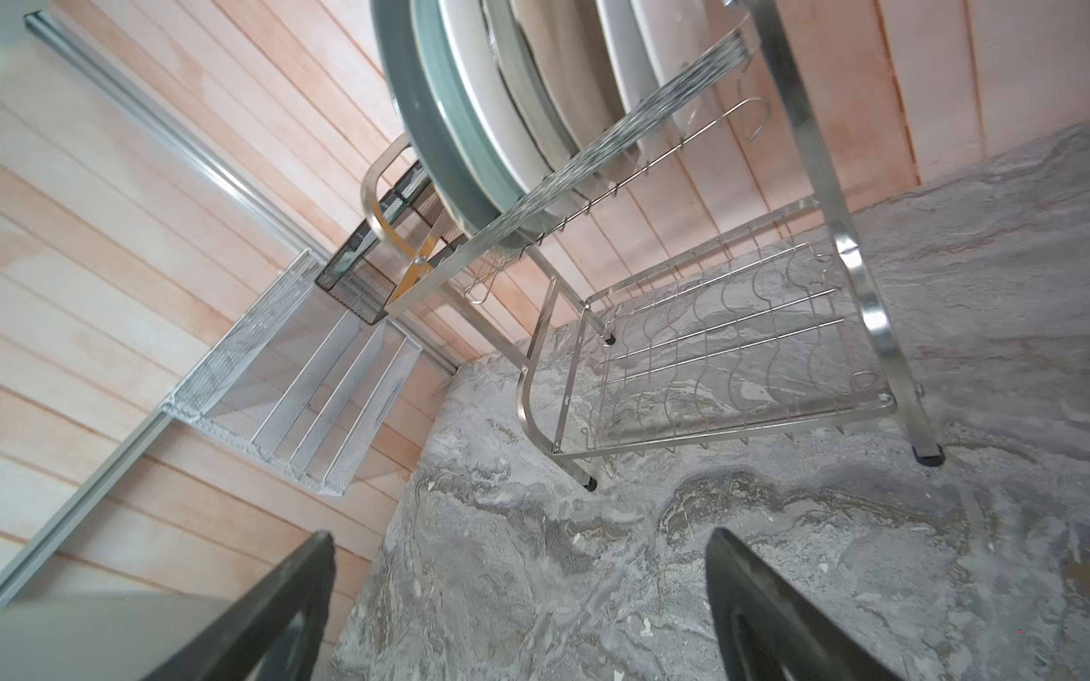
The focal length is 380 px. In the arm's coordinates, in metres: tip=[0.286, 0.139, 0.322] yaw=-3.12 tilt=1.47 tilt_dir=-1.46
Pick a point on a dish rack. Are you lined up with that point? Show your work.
Dish rack: pixel (708, 365)
Going straight down, the gripper lands: below the image
Error right in the image ≈ 0.035 m
Error up in the image ≈ 0.325 m
Image right, in the arm's axes = (cos(yaw), sin(yaw)) = (cos(-3.12), sin(-3.12)) = (-1.000, -0.022)
Image up, in the arm's axes = (-sin(yaw), cos(yaw)) = (0.022, -1.000)
Move = error right × image right + error up × image up = 0.035 × (-1.000, -0.022) + 0.325 × (0.022, -1.000) = (-0.028, -0.326) m
Target = tip + move = (0.286, 0.139) + (-0.028, -0.326) = (0.258, -0.187) m
Length of the move = √((-0.028)² + (-0.326)²) = 0.327 m
Lined up (within 0.02 m)? 0.327 ≥ 0.02, so no
